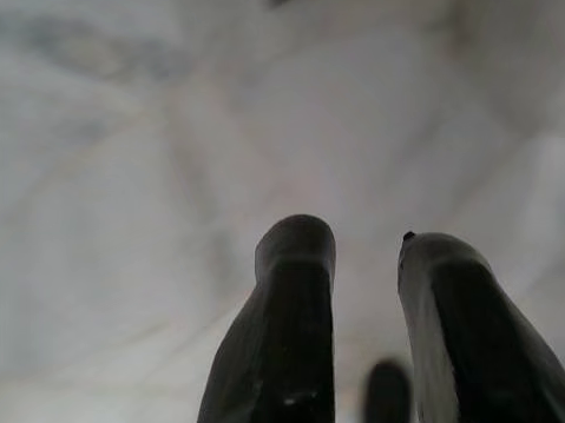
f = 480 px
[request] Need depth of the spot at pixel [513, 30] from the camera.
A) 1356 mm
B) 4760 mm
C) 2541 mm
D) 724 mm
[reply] D
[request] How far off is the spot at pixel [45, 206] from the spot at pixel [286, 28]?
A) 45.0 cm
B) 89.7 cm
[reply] A
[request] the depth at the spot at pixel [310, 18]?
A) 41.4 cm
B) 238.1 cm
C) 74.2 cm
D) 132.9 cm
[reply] C
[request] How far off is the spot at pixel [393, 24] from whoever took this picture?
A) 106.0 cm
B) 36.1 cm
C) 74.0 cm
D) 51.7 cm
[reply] C
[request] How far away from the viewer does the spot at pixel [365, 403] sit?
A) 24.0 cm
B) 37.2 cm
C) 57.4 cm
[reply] C
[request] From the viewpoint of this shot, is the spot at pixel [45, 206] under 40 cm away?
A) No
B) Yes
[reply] A
